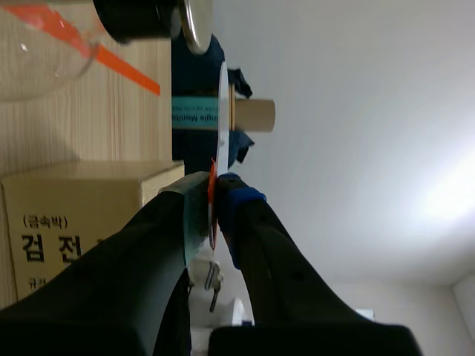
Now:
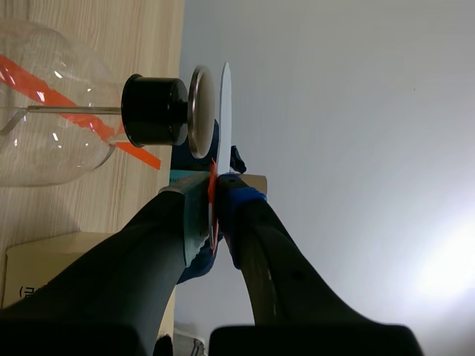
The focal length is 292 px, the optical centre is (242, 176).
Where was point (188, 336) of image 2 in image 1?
[204, 259]
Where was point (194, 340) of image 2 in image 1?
[210, 262]
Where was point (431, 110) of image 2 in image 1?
[459, 18]
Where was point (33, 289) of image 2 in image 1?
[37, 216]
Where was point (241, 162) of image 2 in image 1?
[246, 86]
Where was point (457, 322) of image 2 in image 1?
[455, 239]
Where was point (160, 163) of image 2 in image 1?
[160, 88]
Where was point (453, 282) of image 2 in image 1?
[457, 203]
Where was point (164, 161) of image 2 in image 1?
[164, 86]
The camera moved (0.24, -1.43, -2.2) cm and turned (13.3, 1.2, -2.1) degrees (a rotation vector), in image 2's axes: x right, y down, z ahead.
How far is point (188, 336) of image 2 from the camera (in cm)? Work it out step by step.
In image 1: (204, 259)
Lens distortion: small
Without the rotation = (204, 259) rotated by (-13.3, -1.2, 2.1) degrees = (189, 338)
Parallax in y = 338 - 336 = 2 px, too small to triangulate
Depth by eye ≈ 203.8 cm
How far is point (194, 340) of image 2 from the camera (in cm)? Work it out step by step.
In image 1: (210, 262)
Lens distortion: small
Without the rotation = (210, 262) rotated by (-13.3, -1.2, 2.1) degrees = (195, 341)
Parallax in x = 195 - 194 = 1 px, too small to triangulate
Depth by eye ≈ 203.1 cm
